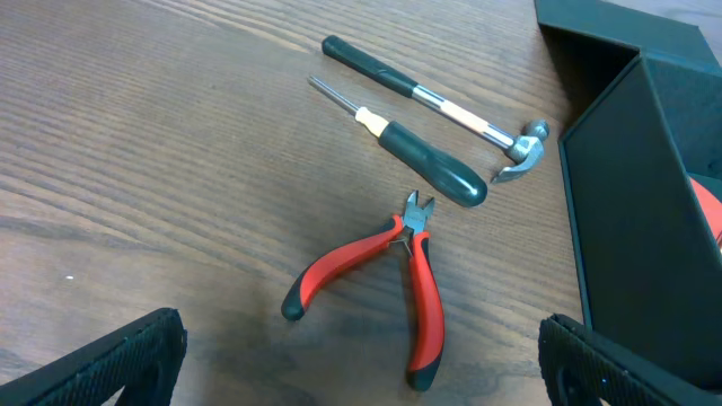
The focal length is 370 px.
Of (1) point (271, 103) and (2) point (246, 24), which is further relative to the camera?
(2) point (246, 24)

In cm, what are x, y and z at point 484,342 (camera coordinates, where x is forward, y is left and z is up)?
(19.1, -6.3, -7.2)

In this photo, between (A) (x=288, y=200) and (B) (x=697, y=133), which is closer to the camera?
(A) (x=288, y=200)

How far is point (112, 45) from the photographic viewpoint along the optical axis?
0.254 m

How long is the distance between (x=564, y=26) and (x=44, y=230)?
452mm

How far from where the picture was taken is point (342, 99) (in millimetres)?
260

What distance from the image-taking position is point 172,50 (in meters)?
0.262

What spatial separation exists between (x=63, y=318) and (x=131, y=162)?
3.49 inches

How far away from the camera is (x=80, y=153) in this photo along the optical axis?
0.208 m

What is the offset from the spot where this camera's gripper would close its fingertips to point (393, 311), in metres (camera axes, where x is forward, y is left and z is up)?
(0.096, -0.016, -0.023)

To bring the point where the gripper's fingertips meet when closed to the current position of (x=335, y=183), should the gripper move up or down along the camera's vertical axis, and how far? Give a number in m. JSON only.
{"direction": "up", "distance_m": 0.046}

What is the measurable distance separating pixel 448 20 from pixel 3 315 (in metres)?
0.370

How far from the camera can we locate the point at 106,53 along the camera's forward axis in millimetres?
250

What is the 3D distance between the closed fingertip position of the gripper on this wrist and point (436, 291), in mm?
101

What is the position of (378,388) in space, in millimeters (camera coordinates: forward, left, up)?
(172, -7, -87)

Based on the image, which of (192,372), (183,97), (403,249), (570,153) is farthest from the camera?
(570,153)

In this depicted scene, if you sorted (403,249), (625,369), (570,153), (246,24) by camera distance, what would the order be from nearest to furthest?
(625,369), (403,249), (570,153), (246,24)

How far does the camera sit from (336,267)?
187mm

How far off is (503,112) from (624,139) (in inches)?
3.72

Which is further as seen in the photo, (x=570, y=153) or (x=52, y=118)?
(x=570, y=153)

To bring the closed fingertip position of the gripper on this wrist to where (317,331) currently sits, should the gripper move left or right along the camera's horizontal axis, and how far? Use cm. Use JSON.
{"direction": "left", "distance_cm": 2.2}

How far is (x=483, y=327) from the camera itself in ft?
0.640

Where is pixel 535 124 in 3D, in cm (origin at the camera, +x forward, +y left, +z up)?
(26.6, -12.5, 5.8)

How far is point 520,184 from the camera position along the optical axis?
251mm

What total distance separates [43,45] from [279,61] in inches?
6.11

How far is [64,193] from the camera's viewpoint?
195 mm

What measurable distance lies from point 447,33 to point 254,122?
199 mm
